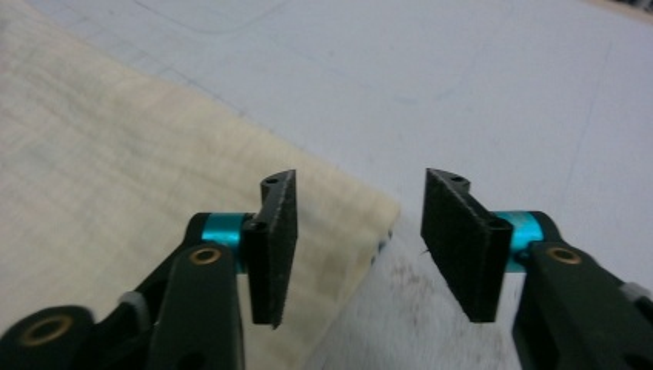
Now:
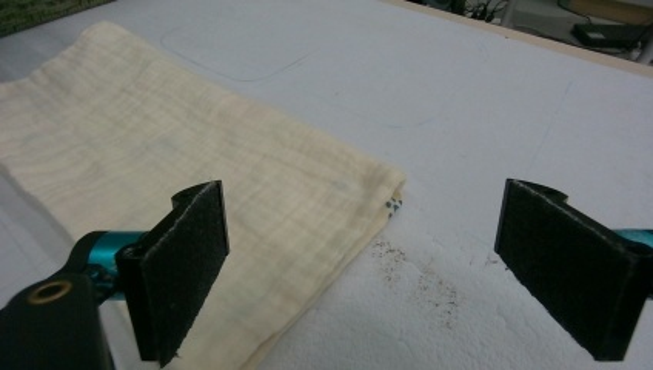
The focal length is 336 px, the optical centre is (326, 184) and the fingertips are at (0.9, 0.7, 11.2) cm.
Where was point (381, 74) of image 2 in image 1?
[385, 29]
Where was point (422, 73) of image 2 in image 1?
[436, 28]
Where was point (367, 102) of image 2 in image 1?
[370, 66]
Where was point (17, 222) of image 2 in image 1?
out of view
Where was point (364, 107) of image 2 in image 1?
[367, 73]
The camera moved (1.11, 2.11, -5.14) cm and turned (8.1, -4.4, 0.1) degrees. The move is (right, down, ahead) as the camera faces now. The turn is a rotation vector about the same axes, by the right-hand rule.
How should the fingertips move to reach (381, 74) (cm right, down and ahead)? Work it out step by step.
Same point in image 1: (385, 29)
Lens distortion: small
Corrected for the turn = (385, 29) rotated by (-8.1, 4.4, -0.1) degrees = (408, 81)
Shift in x = 408 - 381 = 27 px
Pixels from centre = 408 - 326 = 82 px
Depth = (focal length * move right - pixels from centre * move ahead) / shift = (336 * 1.11 - 82 * (-5.14)) / 27 = (372.96 - (-421.48)) / 27 = 794.44 / 27 = 29.4 cm
Right of the camera = (x - centre x) * depth / focal length = (381 - 326) * 29.4 / 336 = 4.8 cm
Down from the camera = (y - centre y) * depth / focal length = (74 - 184) * 29.4 / 336 = -9.6 cm
From the fingertips = (right, down, depth) - fingertips = (4.8, -9.6, 29.4) - (0.9, 0.7, 11.2) = (3.9, -10.3, 18.2) cm
Between the fingers? no
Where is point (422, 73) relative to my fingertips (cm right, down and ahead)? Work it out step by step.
Same point in image 1: (436, 28)
Lens distortion: small
Corrected for the turn = (436, 28) rotated by (-8.1, 4.4, -0.1) degrees = (458, 79)
Shift in x = 458 - 422 = 36 px
Pixels from centre = 458 - 326 = 132 px
Depth = (focal length * move right - pixels from centre * move ahead) / shift = (336 * 1.11 - 132 * (-5.14)) / 36 = (372.96 - (-678.48)) / 36 = 1051.44 / 36 = 29.2 cm
Right of the camera = (x - centre x) * depth / focal length = (422 - 326) * 29.2 / 336 = 8.3 cm
Down from the camera = (y - centre y) * depth / focal length = (73 - 184) * 29.2 / 336 = -9.6 cm
From the fingertips = (right, down, depth) - fingertips = (8.3, -9.6, 29.2) - (0.9, 0.7, 11.2) = (7.4, -10.3, 18.0) cm
Between the fingers? no
